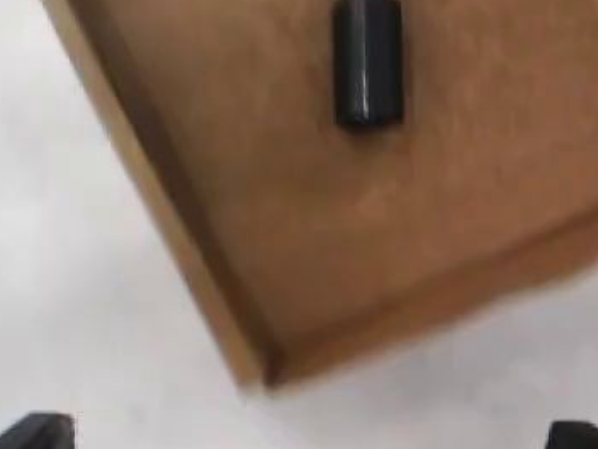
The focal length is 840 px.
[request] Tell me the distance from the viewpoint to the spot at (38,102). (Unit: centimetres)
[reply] 21.3 centimetres.
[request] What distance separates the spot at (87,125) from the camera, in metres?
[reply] 0.214 metres.
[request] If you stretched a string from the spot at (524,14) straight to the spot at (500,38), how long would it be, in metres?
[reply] 0.010 metres.
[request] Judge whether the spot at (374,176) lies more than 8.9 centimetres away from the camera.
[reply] Yes.
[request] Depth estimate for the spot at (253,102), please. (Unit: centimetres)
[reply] 21.9 centimetres.
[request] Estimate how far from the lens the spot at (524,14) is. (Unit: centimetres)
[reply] 23.2 centimetres.
